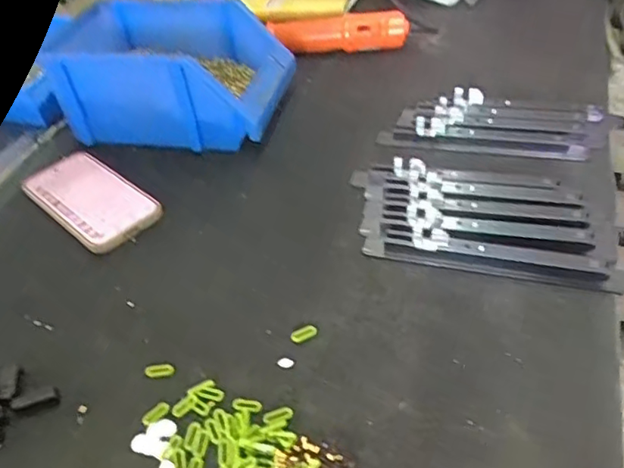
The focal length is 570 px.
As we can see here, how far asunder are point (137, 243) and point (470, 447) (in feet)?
1.112

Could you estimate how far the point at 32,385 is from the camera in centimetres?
41.9

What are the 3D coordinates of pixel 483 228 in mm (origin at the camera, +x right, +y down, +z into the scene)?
(144, -5, 477)

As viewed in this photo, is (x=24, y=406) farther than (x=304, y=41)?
No

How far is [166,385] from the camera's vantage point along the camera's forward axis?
416mm

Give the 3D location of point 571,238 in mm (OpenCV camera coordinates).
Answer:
(210, 4, 461)

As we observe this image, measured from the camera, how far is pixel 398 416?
37.7 cm

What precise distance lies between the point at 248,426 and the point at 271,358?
0.058 metres

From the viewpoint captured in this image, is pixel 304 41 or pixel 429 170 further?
pixel 304 41

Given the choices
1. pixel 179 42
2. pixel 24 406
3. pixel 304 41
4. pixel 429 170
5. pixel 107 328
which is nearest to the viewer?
pixel 24 406

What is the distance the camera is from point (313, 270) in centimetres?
49.2

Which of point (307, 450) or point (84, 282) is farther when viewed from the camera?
point (84, 282)

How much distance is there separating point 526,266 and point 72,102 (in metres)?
0.487

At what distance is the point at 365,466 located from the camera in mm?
356

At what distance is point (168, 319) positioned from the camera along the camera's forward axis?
0.463 metres

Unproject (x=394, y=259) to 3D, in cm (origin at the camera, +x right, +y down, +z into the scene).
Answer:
(7.0, 2.1, 47.7)

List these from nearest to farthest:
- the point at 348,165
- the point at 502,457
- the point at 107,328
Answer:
the point at 502,457 → the point at 107,328 → the point at 348,165

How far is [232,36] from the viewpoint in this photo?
656mm

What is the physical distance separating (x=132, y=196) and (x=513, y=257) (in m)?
0.358

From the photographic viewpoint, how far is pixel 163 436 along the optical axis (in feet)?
1.260

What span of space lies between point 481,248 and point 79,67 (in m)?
0.433

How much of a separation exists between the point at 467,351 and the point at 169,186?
1.091ft

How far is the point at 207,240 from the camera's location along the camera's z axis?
1.734 feet
